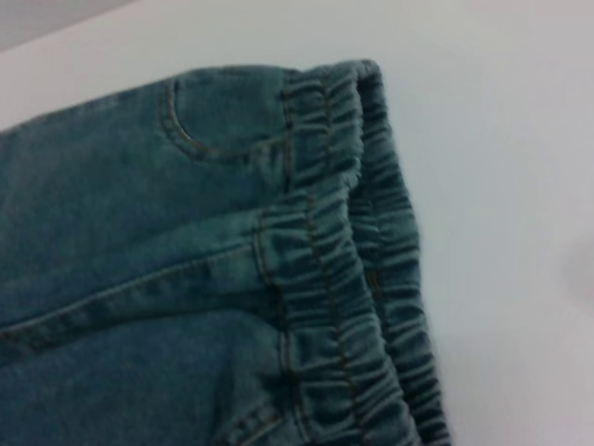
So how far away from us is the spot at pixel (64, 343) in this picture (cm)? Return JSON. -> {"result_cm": 26.4}
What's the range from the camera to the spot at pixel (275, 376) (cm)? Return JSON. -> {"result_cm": 22.1}
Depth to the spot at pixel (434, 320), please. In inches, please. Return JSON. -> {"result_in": 9.1}
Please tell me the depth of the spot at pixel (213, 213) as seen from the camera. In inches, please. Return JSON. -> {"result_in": 11.3}
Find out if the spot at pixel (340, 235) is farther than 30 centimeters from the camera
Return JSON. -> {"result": false}
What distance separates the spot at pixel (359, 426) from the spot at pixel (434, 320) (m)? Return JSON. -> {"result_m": 0.054}
